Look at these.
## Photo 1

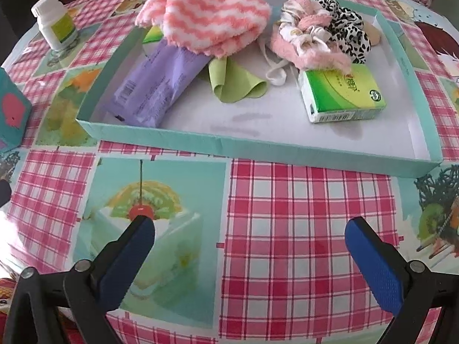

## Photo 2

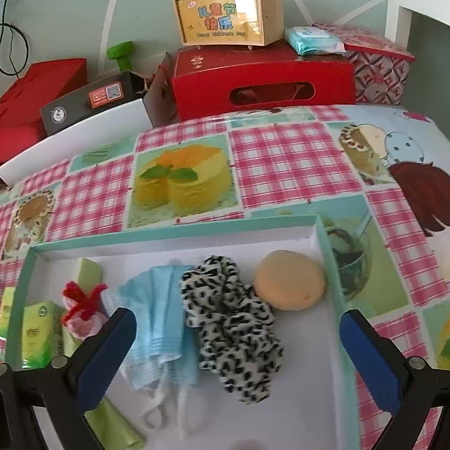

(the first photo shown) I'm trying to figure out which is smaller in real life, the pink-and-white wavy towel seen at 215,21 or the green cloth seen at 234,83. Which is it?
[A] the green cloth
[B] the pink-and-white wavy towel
A
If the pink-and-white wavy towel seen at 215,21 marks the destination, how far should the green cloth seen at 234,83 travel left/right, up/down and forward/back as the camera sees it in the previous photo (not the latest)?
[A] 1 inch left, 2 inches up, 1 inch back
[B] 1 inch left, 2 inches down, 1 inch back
A
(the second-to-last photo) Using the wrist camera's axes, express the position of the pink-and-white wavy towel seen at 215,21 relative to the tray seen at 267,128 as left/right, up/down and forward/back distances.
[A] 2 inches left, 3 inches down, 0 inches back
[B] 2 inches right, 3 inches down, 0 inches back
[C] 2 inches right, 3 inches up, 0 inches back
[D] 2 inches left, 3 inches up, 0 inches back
D
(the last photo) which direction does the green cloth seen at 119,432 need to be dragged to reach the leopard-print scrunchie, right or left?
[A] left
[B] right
B
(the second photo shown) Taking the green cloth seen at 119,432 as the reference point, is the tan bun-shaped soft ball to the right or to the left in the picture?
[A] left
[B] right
B
